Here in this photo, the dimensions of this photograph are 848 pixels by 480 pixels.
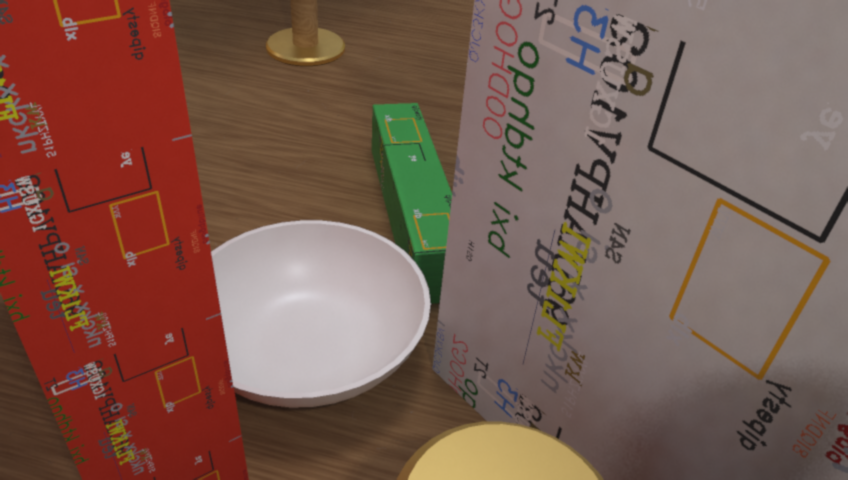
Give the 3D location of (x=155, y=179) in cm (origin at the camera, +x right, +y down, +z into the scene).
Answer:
(-7.5, -1.7, 19.7)

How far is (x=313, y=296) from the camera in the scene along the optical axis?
43.0 centimetres

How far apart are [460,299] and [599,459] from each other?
0.097m

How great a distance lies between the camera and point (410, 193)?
45.4cm

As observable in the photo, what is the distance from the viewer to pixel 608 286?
266mm

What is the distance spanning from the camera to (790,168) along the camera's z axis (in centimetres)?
19.4

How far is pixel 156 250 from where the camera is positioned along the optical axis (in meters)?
0.210

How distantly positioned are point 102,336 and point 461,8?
68.2 centimetres

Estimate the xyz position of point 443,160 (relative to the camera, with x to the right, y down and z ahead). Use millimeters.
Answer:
(16, -64, 565)

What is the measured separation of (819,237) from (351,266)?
28.3 cm

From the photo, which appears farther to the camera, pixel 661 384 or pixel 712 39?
pixel 661 384

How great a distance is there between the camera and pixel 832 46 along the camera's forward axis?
175 mm

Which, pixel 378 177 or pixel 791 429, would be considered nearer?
pixel 791 429

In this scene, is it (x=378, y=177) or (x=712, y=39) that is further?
(x=378, y=177)

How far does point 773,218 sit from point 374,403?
23.5cm

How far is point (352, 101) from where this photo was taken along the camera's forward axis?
0.629 meters

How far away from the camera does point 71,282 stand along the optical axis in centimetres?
20.0
